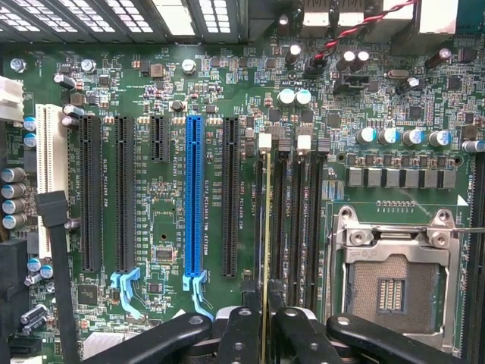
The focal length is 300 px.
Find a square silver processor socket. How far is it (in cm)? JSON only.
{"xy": [394, 284], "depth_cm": 17.4}
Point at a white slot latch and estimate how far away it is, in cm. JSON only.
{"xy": [264, 140], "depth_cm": 15.4}
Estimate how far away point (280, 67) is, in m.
0.169
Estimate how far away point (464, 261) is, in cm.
17.3
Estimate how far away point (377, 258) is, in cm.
16.8
